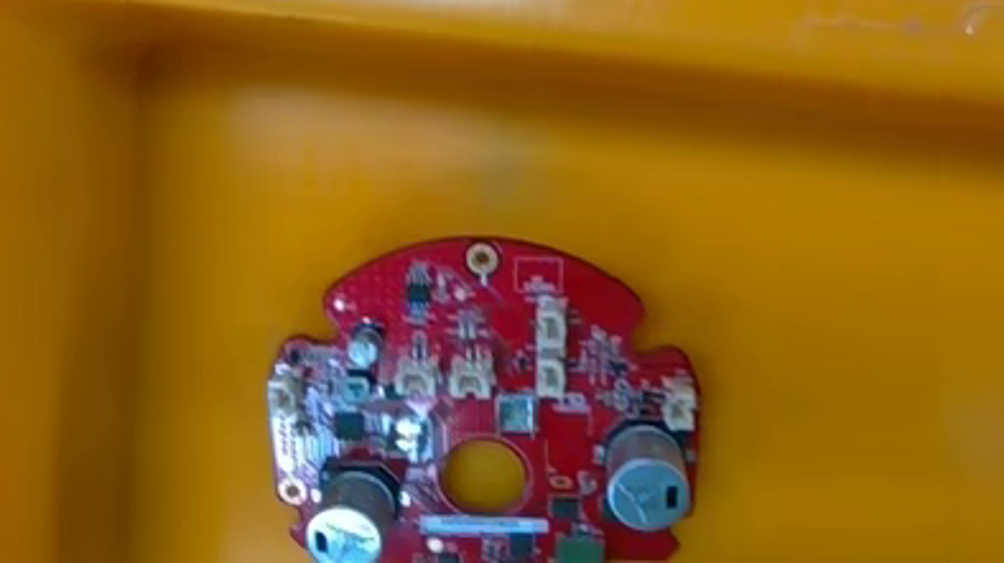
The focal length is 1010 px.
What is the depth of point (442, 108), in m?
0.211
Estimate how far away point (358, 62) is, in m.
0.208
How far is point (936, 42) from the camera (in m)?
0.145
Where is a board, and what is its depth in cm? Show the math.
Pixel: (485, 441)
Edge pixels: (273, 427), (696, 427)
Size in the image = 696 - 273 = 423 px
Real size ≈ 9.0 cm
Depth = focal length * real size / size in the image = 1010 * 9.0 / 423 = 21.5 cm
